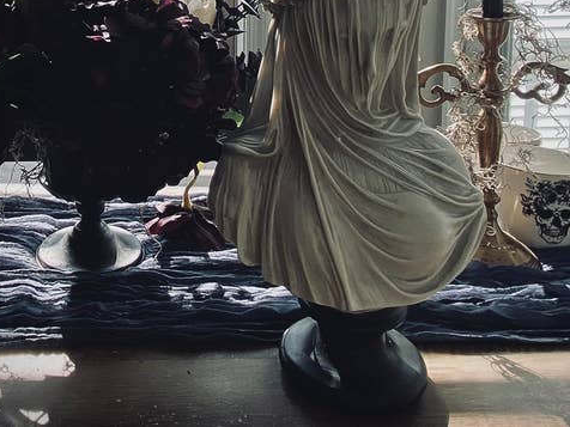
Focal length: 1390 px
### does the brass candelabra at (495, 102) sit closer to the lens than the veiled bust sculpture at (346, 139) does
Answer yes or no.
no

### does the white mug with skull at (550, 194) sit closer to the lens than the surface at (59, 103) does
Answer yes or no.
no

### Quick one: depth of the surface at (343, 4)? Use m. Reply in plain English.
From the viewpoint of this photo, the surface at (343, 4) is 0.992 m away.

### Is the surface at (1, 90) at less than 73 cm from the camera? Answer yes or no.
no

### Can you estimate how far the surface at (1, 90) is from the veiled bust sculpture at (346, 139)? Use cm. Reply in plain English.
Taking depth into account, the veiled bust sculpture at (346, 139) and the surface at (1, 90) are 27.9 cm apart.

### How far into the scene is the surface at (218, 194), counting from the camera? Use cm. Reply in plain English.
The range from the camera to the surface at (218, 194) is 103.8 cm.

